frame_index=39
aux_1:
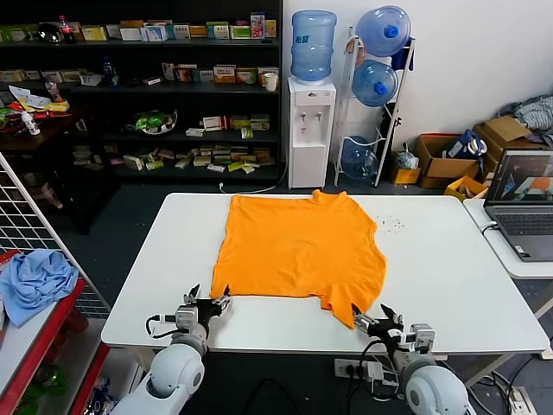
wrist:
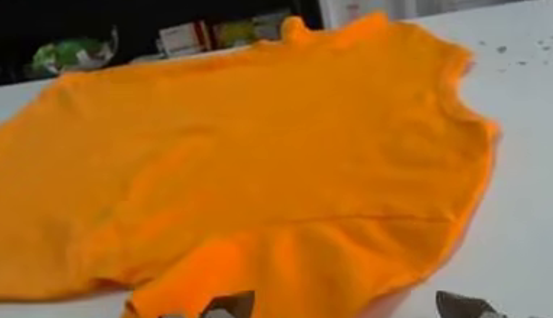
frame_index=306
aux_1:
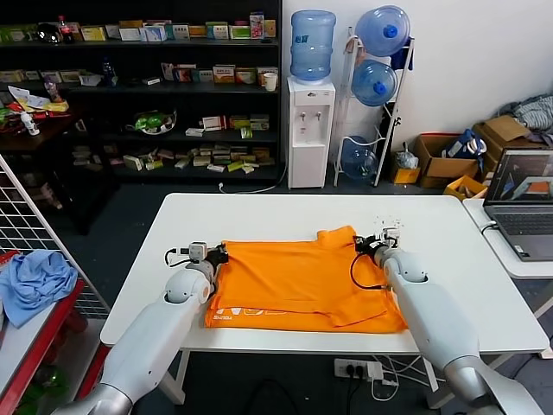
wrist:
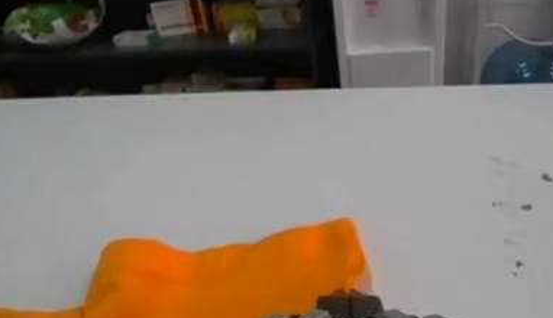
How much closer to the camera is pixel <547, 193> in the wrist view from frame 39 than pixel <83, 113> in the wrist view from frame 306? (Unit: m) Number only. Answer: 0.183
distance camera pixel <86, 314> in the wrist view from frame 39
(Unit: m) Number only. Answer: 0.290
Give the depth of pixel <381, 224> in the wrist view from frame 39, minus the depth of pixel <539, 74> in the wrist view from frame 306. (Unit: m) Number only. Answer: -1.070
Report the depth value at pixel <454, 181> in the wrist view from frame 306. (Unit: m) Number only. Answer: 0.287
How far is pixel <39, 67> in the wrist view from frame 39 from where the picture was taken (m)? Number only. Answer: 1.934
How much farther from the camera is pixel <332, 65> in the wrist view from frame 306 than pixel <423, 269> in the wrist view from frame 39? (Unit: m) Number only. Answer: 1.272
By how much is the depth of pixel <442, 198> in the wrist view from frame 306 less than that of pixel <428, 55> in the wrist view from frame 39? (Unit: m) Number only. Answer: 0.219
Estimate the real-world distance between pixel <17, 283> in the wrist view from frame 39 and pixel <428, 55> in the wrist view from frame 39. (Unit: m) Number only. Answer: 0.415
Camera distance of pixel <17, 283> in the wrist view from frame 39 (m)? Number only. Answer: 0.328
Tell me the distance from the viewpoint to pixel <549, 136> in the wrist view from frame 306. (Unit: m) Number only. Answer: 0.308
